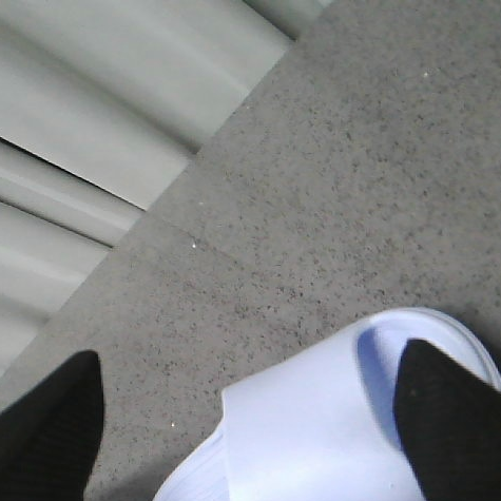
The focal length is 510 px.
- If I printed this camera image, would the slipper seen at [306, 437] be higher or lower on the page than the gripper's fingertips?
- The slipper seen at [306, 437] is lower in the camera image.
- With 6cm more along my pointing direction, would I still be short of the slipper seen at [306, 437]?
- Yes.
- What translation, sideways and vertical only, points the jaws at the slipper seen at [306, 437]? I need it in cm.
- Go 2.6cm right and 9.4cm down.
